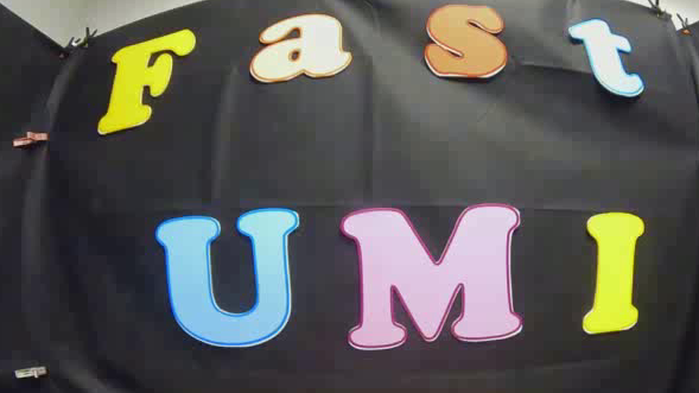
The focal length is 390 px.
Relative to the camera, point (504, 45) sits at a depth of 32 inches.
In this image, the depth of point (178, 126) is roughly 33 inches.
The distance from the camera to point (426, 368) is 28 inches.
